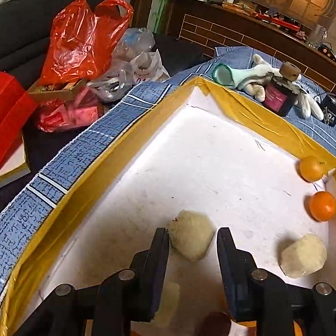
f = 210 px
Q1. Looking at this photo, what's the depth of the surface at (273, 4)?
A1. Around 88.9 centimetres.

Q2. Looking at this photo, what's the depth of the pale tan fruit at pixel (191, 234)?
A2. Around 12.9 centimetres.

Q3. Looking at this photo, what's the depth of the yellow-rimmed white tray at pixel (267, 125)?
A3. Around 24.2 centimetres.

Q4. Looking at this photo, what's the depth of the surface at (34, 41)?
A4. Around 67.6 centimetres.

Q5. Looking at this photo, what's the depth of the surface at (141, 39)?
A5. Around 85.7 centimetres.

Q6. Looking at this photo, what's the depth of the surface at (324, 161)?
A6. Around 22.7 centimetres.

